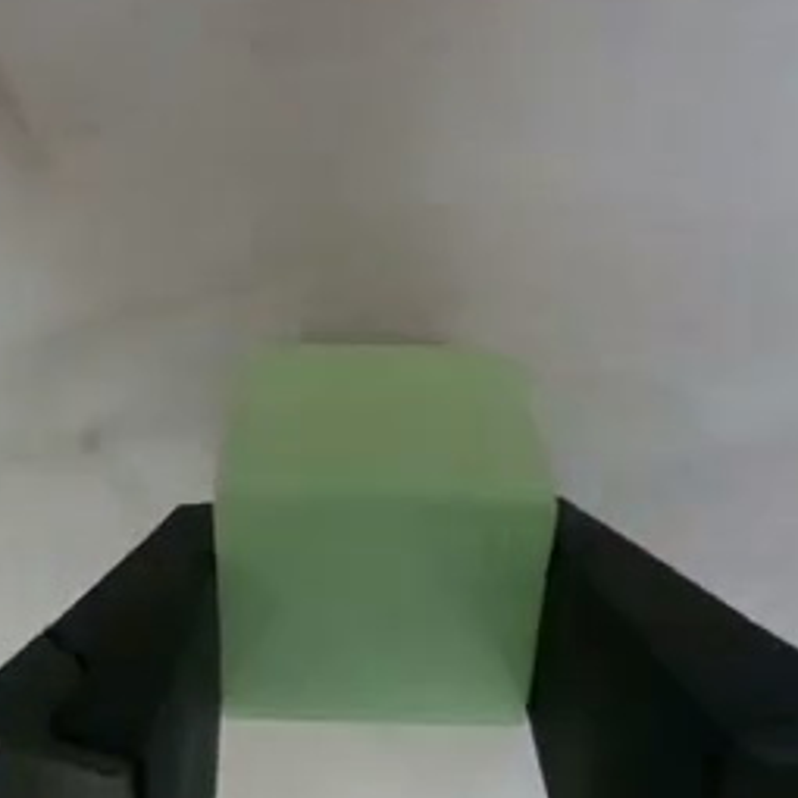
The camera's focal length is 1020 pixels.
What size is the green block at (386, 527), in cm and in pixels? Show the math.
Physical size ~ 4.0 cm
Edge pixels: (386, 348), (386, 718)
Apparent size = 718 - 348 = 370 px
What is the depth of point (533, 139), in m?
0.11
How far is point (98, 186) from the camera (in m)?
0.11
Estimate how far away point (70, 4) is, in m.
0.11
